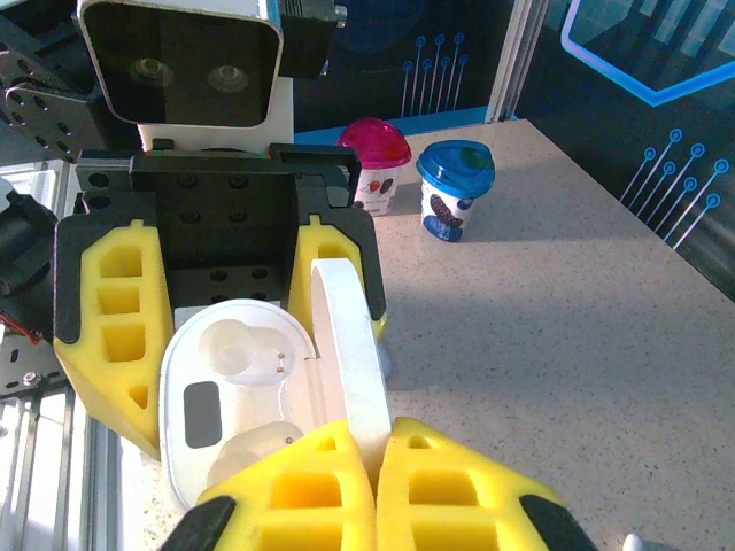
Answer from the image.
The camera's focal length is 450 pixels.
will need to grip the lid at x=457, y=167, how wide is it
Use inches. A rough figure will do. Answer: 4 inches
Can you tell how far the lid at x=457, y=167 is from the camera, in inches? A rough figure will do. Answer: 22 inches
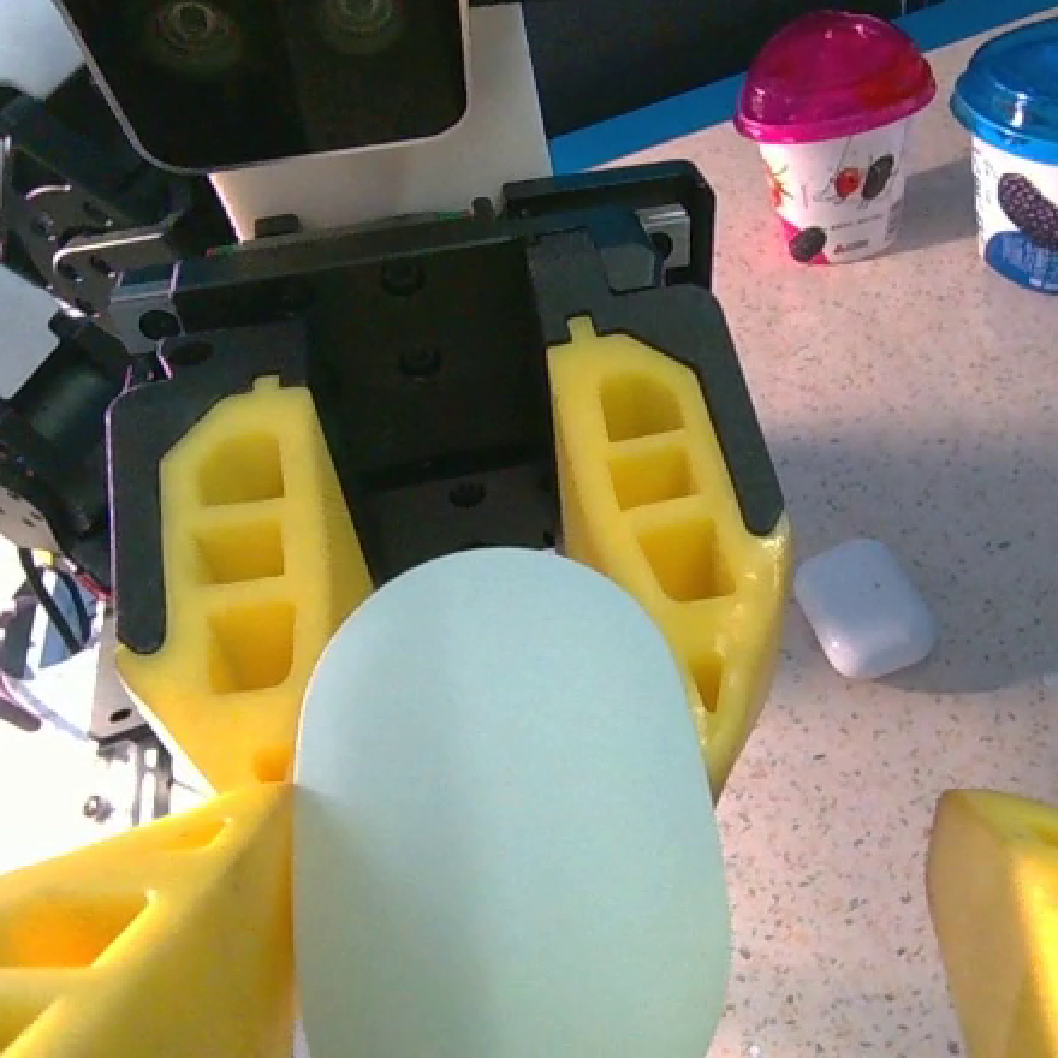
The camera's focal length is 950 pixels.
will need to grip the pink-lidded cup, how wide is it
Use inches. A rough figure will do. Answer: 4 inches
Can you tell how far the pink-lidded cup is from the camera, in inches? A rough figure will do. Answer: 18 inches
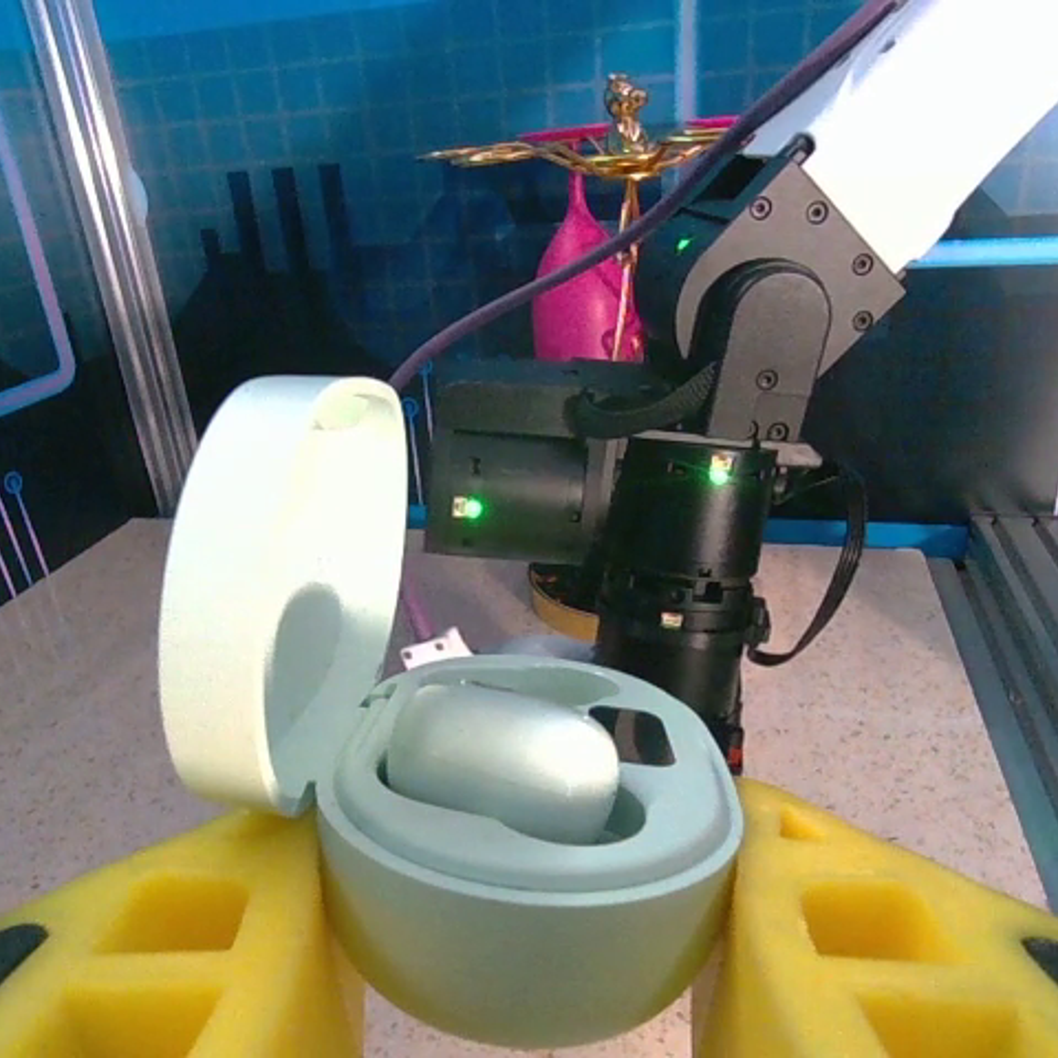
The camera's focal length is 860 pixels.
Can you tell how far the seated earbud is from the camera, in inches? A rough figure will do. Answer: 3 inches
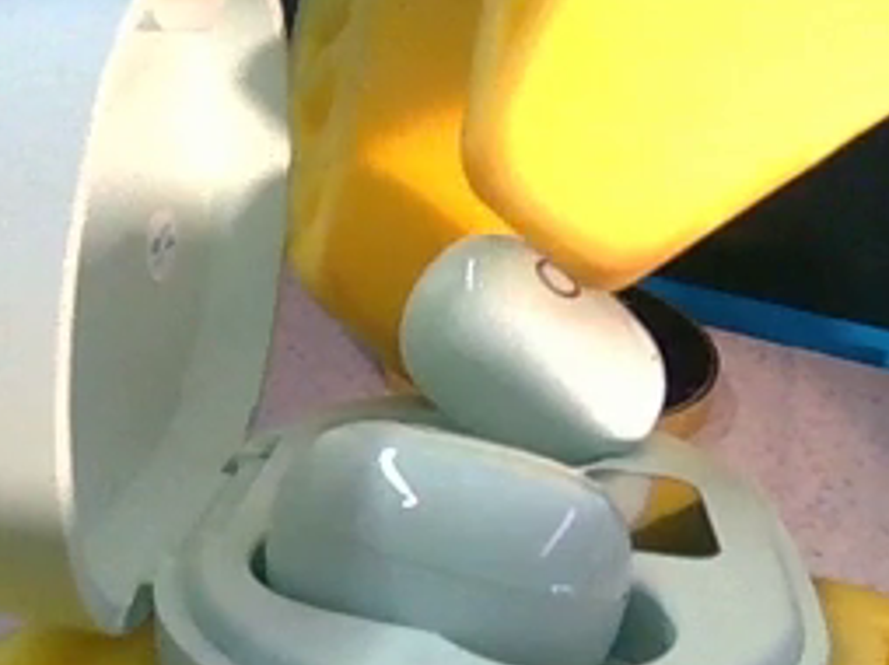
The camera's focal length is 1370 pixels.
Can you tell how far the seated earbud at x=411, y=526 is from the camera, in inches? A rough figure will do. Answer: 3 inches
